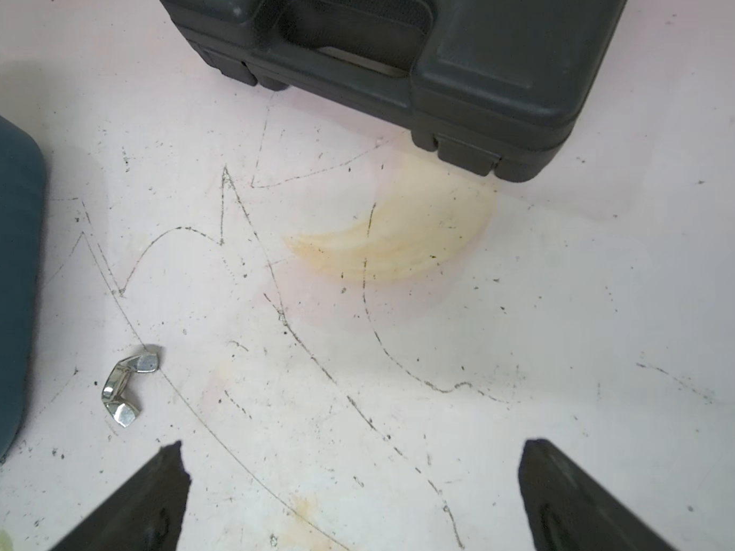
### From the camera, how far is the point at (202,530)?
188mm

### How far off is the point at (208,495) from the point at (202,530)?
16mm

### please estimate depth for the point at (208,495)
191mm

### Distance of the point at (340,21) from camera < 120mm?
no

